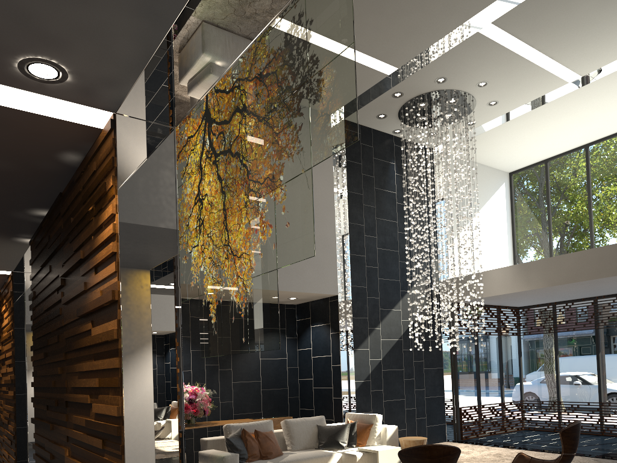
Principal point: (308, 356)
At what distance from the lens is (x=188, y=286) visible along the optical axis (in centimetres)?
495

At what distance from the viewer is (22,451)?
6.06m

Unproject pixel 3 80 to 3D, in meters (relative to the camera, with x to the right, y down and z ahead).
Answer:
(-1.32, -1.19, 2.25)

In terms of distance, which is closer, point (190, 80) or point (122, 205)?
point (190, 80)

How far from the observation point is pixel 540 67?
782cm

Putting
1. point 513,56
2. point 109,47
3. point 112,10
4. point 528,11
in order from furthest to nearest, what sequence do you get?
point 513,56 > point 528,11 > point 109,47 > point 112,10

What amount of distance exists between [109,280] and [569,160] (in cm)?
1117

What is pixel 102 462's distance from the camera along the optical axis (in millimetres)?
2758

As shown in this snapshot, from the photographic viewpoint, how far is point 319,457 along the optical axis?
6.64 m

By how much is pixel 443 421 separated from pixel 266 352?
150 inches

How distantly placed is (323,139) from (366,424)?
476 cm

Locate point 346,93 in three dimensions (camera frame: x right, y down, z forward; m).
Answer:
(0.22, -1.53, 3.02)

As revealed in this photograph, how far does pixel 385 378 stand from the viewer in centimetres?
947

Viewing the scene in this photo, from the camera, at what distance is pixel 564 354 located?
36.3 ft

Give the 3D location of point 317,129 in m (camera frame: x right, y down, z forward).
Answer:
(0.06, -1.42, 3.25)

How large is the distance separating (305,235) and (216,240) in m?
1.33

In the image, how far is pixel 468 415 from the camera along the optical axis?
1062cm

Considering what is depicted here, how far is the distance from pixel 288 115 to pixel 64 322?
2072 millimetres

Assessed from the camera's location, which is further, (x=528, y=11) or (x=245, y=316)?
(x=528, y=11)

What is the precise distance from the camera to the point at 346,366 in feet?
29.4

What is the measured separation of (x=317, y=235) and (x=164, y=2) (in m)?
6.98

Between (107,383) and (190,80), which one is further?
(107,383)

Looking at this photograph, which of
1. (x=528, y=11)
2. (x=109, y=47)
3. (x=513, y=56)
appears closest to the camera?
(x=109, y=47)
